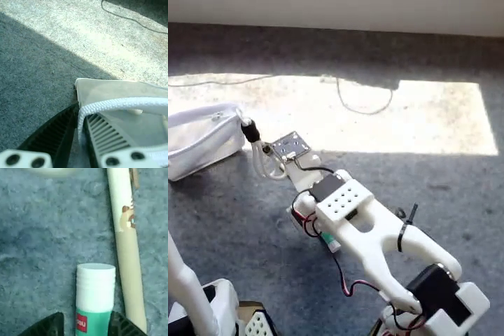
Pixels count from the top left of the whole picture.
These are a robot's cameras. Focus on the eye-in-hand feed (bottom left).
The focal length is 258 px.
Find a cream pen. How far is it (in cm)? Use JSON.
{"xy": [127, 249], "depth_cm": 13.2}
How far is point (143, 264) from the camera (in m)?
0.141
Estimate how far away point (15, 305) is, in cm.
14.8
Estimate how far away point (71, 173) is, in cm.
13.4
